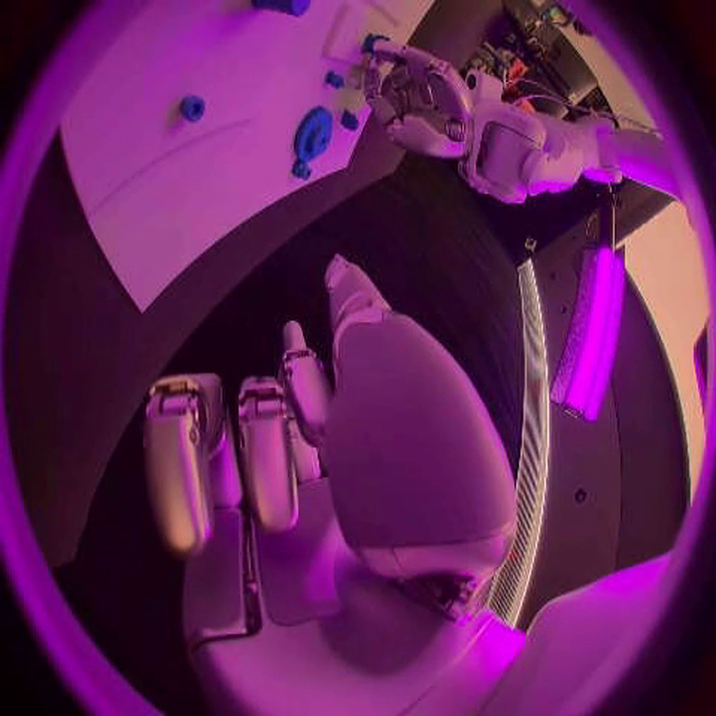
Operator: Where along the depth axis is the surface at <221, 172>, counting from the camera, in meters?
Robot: approx. 0.131 m
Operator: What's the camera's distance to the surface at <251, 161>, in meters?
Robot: approx. 0.153 m
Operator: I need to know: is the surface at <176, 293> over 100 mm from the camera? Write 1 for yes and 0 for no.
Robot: 1
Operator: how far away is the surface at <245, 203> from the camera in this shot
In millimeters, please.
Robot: approx. 191 mm
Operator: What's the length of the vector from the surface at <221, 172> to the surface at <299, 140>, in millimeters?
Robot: approx. 98 mm
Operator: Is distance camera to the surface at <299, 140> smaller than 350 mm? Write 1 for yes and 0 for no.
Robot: 1
